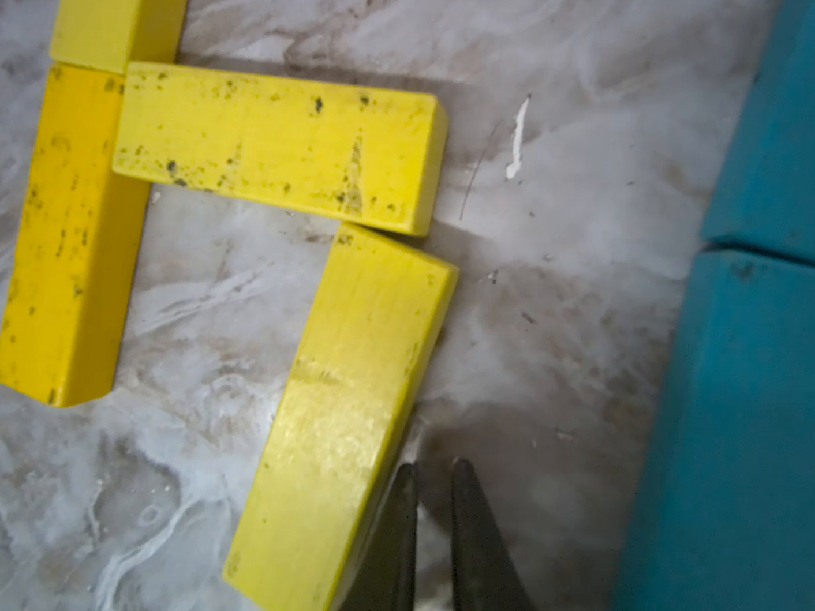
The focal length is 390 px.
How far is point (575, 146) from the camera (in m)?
0.09
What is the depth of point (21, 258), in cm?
11.4
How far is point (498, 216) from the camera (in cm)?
9.6
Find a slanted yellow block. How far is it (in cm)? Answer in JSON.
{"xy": [84, 204], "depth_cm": 10.9}
